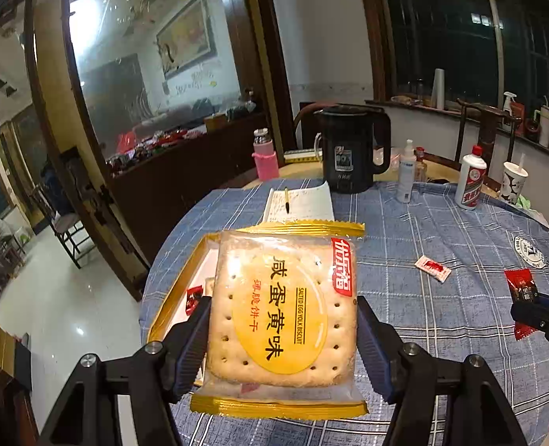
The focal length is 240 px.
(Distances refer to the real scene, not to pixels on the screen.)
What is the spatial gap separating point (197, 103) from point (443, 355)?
1.837 m

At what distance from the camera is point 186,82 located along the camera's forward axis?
1.391m

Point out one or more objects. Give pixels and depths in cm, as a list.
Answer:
- salted egg yolk biscuit pack [284, 314]: 9.7 cm
- gold-rimmed tray [174, 294]: 41.3 cm

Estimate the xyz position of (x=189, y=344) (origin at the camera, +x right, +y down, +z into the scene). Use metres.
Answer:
(-0.032, 0.044, 0.077)

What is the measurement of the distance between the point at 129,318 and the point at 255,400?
1691mm

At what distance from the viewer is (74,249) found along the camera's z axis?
1.992 meters

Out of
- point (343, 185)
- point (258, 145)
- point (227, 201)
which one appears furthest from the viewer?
point (258, 145)

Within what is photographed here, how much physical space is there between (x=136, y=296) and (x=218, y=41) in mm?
1993

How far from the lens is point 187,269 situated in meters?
0.463

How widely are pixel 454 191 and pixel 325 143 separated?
16.48 inches

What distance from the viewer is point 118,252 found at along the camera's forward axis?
1.311 meters

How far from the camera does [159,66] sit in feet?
3.942

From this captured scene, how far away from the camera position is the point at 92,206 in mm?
1117

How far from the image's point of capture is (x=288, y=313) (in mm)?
97

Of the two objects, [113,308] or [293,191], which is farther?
[113,308]

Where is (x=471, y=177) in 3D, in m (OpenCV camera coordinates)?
(0.519, -0.133, 0.477)

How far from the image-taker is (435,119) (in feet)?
4.057

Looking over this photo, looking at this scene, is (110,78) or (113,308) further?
(113,308)
